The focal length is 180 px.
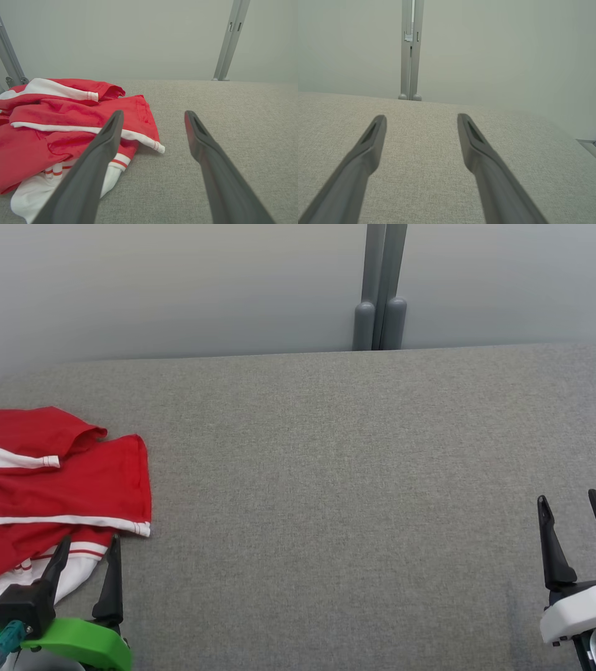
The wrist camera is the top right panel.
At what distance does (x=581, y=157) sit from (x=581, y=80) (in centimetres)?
59.3

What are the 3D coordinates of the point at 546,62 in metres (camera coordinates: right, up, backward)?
(0.399, 0.200, -0.787)

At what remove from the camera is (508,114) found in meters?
0.49

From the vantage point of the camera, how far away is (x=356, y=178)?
65 mm

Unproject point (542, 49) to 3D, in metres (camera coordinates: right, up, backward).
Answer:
(0.374, 0.248, -0.758)

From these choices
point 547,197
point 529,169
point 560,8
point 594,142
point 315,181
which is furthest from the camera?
point 594,142

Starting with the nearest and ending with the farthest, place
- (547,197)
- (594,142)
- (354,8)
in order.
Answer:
(547,197)
(354,8)
(594,142)

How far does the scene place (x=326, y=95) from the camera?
0.43 m

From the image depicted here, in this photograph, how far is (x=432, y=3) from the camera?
632 mm

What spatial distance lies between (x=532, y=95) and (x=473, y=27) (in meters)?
0.41

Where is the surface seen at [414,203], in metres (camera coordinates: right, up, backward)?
(-0.041, -0.113, -0.219)

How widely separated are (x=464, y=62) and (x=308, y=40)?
652 mm

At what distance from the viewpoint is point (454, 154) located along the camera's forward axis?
307mm

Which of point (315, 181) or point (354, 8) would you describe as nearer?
point (315, 181)

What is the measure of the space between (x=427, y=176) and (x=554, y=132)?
340 mm

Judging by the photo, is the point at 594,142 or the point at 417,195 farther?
the point at 594,142

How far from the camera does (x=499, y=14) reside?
67.7cm

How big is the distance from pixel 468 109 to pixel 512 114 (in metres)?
0.12

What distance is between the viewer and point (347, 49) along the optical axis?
2.168ft

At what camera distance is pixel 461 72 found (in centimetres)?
77.3

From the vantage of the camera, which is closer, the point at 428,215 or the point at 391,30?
the point at 428,215

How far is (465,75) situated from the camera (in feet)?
2.56

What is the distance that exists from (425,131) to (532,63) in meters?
0.63
